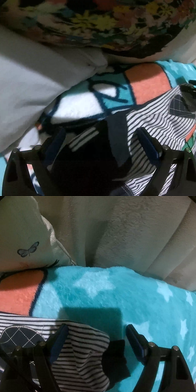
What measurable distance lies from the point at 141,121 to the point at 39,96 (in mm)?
132

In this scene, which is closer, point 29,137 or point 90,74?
point 29,137

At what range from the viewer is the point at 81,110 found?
13.1 cm

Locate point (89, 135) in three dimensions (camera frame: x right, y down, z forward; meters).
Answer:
(-0.010, 0.046, 0.106)

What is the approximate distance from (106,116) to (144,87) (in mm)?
93

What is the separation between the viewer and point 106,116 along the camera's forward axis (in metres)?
0.13

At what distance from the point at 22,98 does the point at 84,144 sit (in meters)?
0.09

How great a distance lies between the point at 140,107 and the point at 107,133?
7.6 centimetres

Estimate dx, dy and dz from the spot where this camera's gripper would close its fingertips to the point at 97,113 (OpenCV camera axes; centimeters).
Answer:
(-0.5, -1.7, 0.4)

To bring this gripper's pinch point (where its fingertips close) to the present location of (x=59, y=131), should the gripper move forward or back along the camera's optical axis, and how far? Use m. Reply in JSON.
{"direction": "back", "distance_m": 0.034}

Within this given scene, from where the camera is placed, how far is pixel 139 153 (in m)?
0.09

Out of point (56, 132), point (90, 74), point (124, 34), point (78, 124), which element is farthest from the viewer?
point (90, 74)

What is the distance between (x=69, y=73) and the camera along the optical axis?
0.353 feet

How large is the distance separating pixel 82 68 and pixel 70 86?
3.2cm

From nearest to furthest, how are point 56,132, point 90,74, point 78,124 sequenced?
1. point 56,132
2. point 78,124
3. point 90,74

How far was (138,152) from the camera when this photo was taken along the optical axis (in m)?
0.10

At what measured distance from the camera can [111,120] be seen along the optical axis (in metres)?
0.12

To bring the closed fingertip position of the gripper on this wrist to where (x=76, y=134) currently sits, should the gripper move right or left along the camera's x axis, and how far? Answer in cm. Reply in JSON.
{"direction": "left", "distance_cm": 3.5}

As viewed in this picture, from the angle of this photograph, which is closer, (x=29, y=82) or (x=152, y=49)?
(x=29, y=82)

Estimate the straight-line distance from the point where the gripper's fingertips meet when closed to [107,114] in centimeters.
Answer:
1.9

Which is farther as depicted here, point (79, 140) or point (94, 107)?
point (94, 107)

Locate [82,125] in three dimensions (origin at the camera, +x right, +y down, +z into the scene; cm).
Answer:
(-2.2, 3.8, 12.4)

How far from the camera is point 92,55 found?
0.12 metres

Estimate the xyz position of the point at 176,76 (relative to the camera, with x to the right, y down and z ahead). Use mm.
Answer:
(243, -70, 207)

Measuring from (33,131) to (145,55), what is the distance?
0.20 metres

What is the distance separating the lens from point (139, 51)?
0.10 meters

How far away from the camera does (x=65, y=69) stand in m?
0.10
